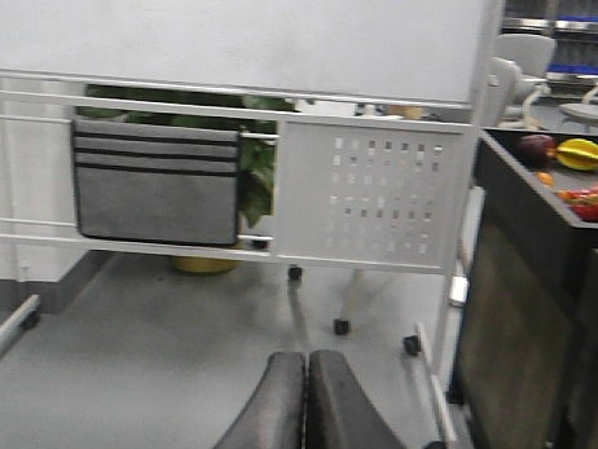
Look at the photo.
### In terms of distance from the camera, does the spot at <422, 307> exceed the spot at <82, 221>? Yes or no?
yes

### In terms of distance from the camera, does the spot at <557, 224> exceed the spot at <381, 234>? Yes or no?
no

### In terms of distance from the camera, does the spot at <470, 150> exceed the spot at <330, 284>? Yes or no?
no

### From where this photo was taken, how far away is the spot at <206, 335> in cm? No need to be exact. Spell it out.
one hundred ninety-five centimetres

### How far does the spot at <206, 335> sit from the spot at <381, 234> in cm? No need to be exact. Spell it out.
sixty-seven centimetres

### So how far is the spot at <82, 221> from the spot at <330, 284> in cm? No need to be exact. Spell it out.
one hundred four centimetres

